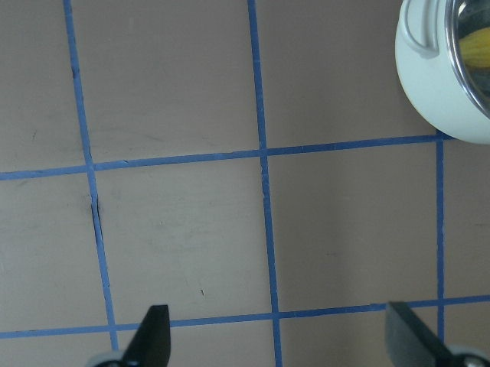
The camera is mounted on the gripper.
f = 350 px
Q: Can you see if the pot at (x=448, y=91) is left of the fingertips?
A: No.
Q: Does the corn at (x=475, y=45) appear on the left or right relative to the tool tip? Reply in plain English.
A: With respect to the fingers, the corn at (x=475, y=45) is located on the right.
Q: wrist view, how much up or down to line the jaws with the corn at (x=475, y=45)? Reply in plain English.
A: Seen from the wrist camera, the corn at (x=475, y=45) sits off the gripper axis vertically, at 186 mm up.
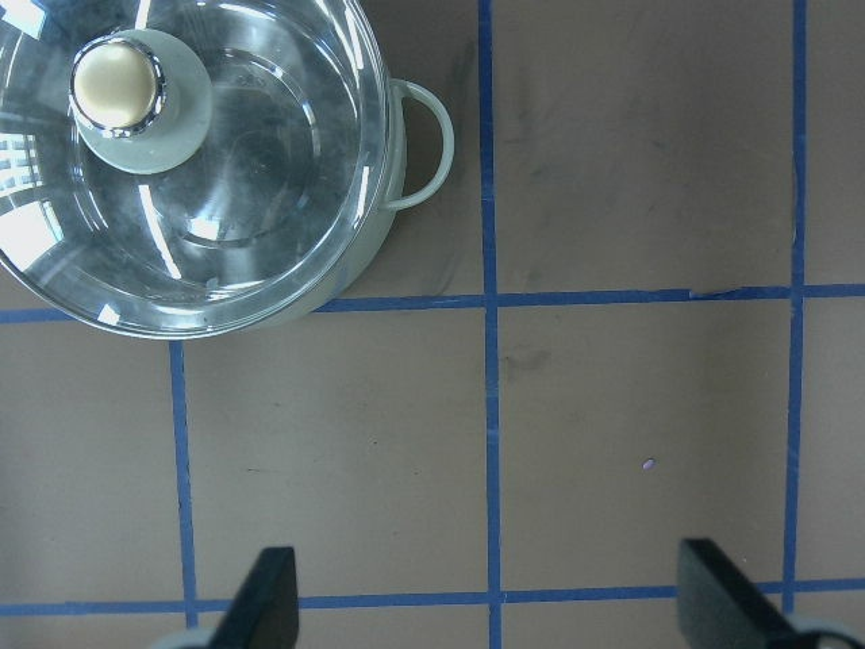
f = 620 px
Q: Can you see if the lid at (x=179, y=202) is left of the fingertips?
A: Yes.
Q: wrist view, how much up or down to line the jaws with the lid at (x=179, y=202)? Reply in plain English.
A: Seen from the wrist camera, the lid at (x=179, y=202) sits off the gripper axis vertically, at 113 mm up.
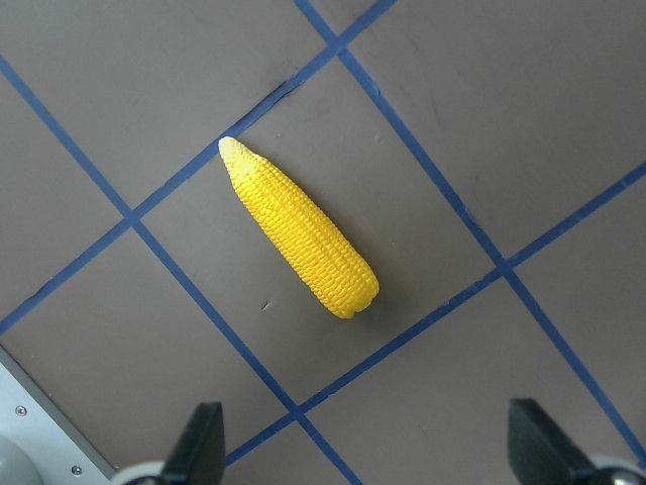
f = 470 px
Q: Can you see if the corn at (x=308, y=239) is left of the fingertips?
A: Yes.
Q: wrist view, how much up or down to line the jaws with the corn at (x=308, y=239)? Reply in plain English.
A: Seen from the wrist camera, the corn at (x=308, y=239) sits off the gripper axis vertically, at 38 mm up.
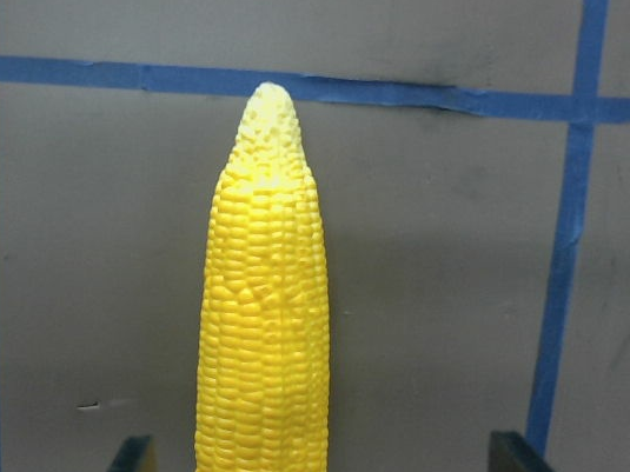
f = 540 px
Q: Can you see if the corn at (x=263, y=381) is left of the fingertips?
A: Yes.
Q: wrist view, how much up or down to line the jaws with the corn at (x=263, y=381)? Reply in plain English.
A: Seen from the wrist camera, the corn at (x=263, y=381) sits off the gripper axis vertically, at 10 mm up.
